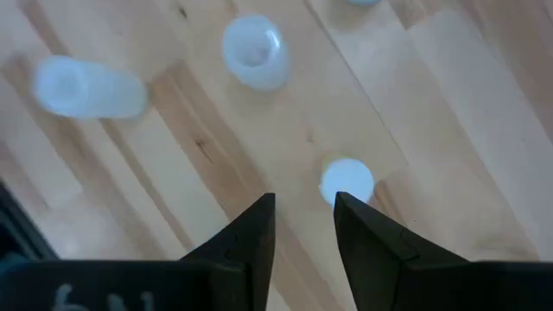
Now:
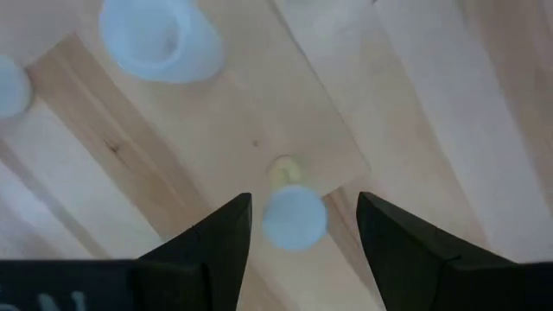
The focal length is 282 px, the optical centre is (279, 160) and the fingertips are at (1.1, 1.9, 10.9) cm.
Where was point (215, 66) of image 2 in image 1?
[283, 78]
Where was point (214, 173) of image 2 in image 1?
[275, 163]
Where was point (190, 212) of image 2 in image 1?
[253, 195]
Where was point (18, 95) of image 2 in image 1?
[138, 101]
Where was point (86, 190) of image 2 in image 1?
[175, 176]
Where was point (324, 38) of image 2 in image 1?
[368, 57]
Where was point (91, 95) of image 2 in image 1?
[188, 103]
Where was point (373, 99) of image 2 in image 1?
[410, 105]
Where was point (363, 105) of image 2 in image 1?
[401, 110]
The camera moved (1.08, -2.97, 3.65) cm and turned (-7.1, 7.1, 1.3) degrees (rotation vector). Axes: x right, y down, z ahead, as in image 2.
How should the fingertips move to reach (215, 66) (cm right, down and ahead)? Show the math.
In image 1: (283, 78)
Lens distortion: small
Without the rotation = (283, 78) rotated by (7.1, -7.1, -1.3) degrees = (245, 38)
Shift in x = 245 − 215 = 30 px
Pixels from centre = 245 − 279 = -34 px
Depth = (focal length × move right − pixels from centre × move ahead) ÷ shift = (282 × 1.08 − (-34) × 3.65) ÷ 30 = (304.56 − (-124.1)) ÷ 30 = 428.66 ÷ 30 = 14.3 cm
Right of the camera = (x − centre x) × depth ÷ focal length = (215 − 279) × 14.3 ÷ 282 = -3.2 cm
Down from the camera = (y − centre y) × depth ÷ focal length = (66 − 160) × 14.3 ÷ 282 = -4.8 cm
Offset = (right, down, depth) − fingertips = (-3.2, -4.8, 14.3) − (1.1, 1.9, 10.9) = (-4.3, -6.7, 3.4) cm
Would closing now pinch that exact spot? no
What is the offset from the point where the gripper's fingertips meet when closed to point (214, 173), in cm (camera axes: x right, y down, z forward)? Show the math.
In image 1: (275, 163)
Lens distortion: small
Without the rotation = (275, 163) rotated by (7.1, -7.1, -1.3) degrees = (239, 128)
Shift in y = 128 − 173 = -45 px
Pixels from centre = 128 − 160 = -32 px
Depth = (focal length × move down − pixels from centre × move ahead) ÷ shift = (282 × (-2.97) − (-32) × 3.65) ÷ (-45) = (-837.54 − (-116.8)) ÷ (-45) = -720.74 ÷ (-45) = 16.0 cm
Right of the camera = (x − centre x) × depth ÷ focal length = (214 − 279) × 16.0 ÷ 282 = -3.7 cm
Down from the camera = (y − centre y) × depth ÷ focal length = (173 − 160) × 16.0 ÷ 282 = 0.7 cm
Offset = (right, down, depth) − fingertips = (-3.7, 0.7, 16.0) − (1.1, 1.9, 10.9) = (-4.8, -1.2, 5.1) cm
Would closing now pinch that exact spot? no
